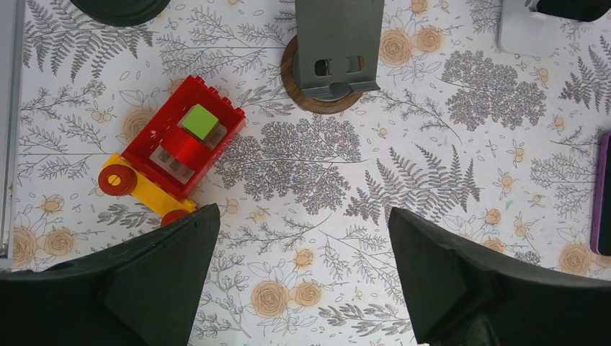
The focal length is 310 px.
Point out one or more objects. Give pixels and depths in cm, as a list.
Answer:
- green block [199,120]: 29.2 cm
- red toy wagon [180,140]: 29.4 cm

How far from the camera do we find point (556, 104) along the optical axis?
0.356 m

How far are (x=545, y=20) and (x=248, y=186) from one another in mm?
382

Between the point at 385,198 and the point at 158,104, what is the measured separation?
25.8 cm

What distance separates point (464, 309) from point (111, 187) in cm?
26.9

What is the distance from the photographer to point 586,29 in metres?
0.359

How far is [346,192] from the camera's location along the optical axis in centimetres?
33.6

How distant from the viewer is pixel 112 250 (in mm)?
91

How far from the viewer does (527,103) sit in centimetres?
35.3

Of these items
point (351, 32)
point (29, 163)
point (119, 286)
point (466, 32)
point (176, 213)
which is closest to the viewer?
point (119, 286)

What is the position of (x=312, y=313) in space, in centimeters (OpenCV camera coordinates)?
(0.6, 14.9, 33.4)

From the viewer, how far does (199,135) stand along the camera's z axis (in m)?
0.293

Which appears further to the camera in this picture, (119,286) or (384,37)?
(384,37)

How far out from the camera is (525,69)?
35.2cm

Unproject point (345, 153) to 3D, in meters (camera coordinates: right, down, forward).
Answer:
(0.041, -0.025, 0.335)

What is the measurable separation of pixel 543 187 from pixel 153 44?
0.459 meters

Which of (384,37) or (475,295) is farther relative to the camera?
(384,37)

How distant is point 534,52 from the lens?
0.347 meters
